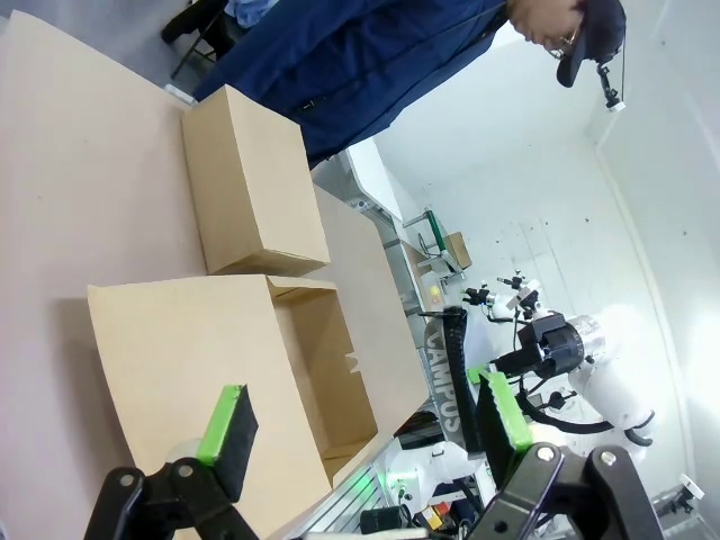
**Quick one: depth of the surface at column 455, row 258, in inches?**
101.1 in

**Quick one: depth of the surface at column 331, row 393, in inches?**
23.3 in

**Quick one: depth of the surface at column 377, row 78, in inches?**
27.9 in

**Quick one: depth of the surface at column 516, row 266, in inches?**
135.4 in

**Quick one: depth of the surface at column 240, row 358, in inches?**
14.2 in

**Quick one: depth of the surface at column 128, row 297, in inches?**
11.3 in

